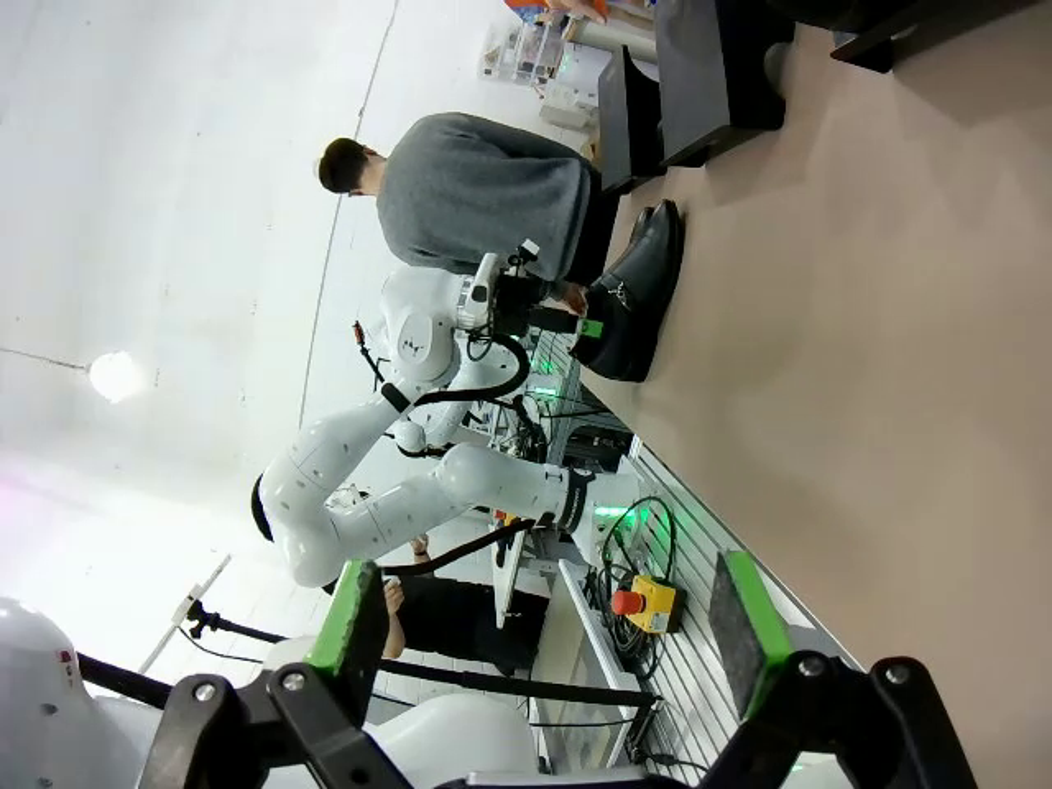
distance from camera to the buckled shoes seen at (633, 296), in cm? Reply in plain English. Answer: The estimated depth of the buckled shoes seen at (633, 296) from the camera is 80.7 cm.
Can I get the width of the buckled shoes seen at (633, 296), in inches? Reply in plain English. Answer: The buckled shoes seen at (633, 296) is approximately 4.2 in in width.
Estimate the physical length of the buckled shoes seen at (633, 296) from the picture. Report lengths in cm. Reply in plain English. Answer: The span of the buckled shoes seen at (633, 296) along its longest direction is 26.9 cm.
